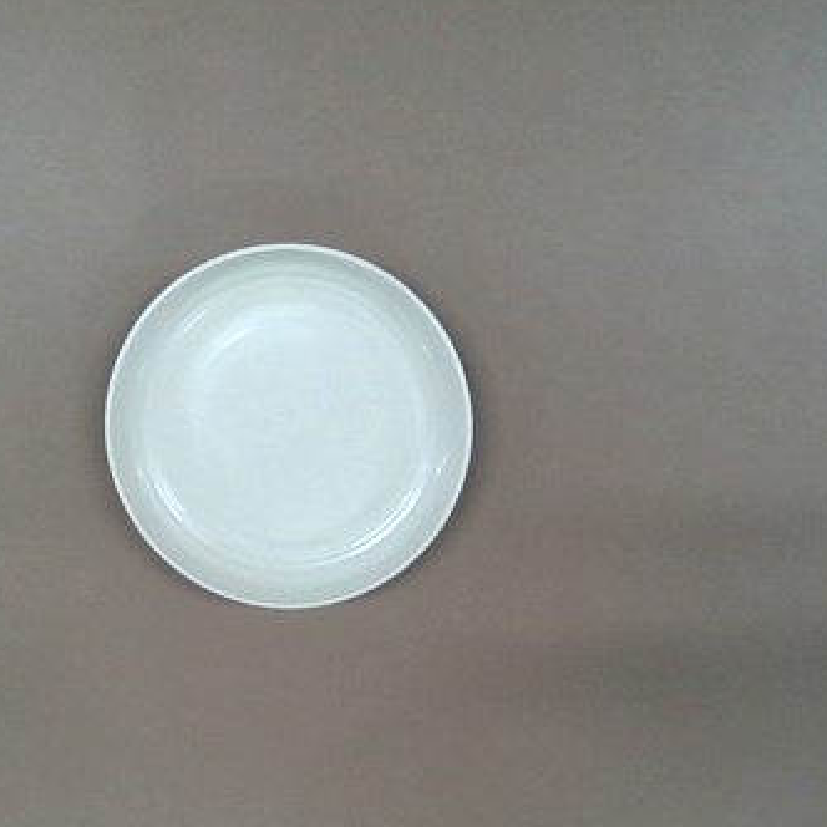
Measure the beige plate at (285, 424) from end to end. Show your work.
Real size ~ 20.1 cm
Edge pixels: (103, 427), (474, 427)
Size in pixels = 474 - 103 = 371 px
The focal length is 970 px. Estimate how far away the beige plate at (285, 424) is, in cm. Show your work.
Distance = focal length * real size / size in pixels = 970 * 20.1 / 371 = 52.6 cm
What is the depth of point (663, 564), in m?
0.56
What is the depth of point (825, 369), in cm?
52.9
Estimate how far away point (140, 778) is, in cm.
59.7
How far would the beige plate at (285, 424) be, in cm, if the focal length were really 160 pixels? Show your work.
Distance = focal length * real size / size in pixels = 160 * 20.1 / 371 = 8.7 cm
